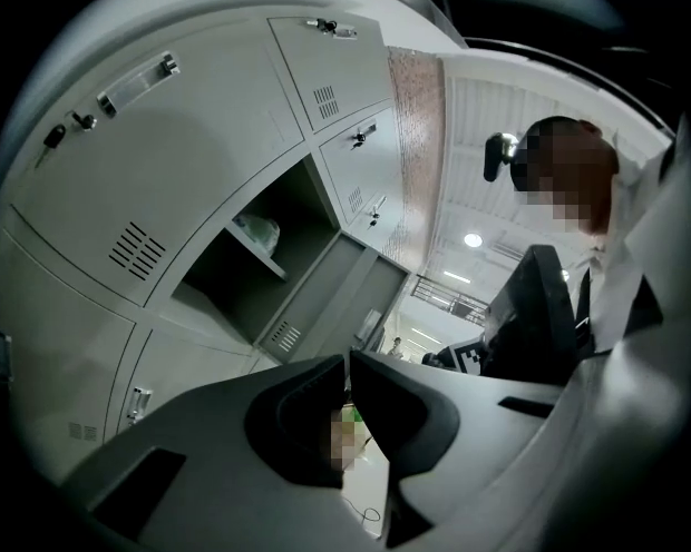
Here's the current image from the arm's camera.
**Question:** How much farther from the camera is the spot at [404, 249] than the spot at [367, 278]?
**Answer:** 235.9 centimetres

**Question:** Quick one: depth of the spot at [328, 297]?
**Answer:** 46.7 centimetres

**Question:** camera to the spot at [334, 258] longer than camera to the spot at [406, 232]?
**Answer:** No

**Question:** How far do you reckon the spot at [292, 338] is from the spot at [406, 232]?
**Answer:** 255.7 centimetres

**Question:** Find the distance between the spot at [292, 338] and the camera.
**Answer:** 42.8 centimetres

